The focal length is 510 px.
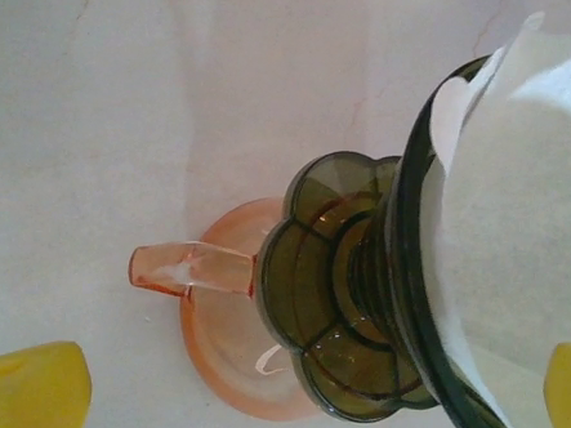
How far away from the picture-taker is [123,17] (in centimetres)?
25.4

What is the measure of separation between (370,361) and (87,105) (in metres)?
0.170

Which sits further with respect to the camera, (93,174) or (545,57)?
(93,174)

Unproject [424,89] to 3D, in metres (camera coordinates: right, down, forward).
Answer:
(0.098, -0.088, 0.349)

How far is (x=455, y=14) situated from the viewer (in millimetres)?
385

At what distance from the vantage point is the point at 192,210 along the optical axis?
0.823 ft

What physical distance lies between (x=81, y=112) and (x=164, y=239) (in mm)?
70

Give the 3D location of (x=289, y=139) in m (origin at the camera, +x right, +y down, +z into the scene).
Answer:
(0.002, -0.042, 0.286)

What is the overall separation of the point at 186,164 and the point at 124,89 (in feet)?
0.154

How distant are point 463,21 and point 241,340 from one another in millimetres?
304

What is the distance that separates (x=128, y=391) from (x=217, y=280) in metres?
0.084

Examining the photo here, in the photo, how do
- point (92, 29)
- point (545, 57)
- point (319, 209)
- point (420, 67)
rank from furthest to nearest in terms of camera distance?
1. point (420, 67)
2. point (92, 29)
3. point (319, 209)
4. point (545, 57)

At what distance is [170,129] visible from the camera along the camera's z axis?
25.4 cm

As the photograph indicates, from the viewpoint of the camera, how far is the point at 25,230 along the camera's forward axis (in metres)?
0.215

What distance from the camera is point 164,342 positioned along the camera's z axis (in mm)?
231

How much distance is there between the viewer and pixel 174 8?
269 millimetres

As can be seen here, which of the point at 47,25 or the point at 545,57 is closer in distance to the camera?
the point at 545,57

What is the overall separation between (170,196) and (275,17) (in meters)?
0.132

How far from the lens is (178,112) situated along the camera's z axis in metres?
0.258

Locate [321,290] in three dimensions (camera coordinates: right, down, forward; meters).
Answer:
(0.012, 0.025, 0.170)

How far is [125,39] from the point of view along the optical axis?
25.3cm

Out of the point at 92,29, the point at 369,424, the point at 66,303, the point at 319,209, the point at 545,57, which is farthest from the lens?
the point at 369,424

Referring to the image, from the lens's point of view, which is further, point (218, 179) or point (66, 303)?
point (218, 179)
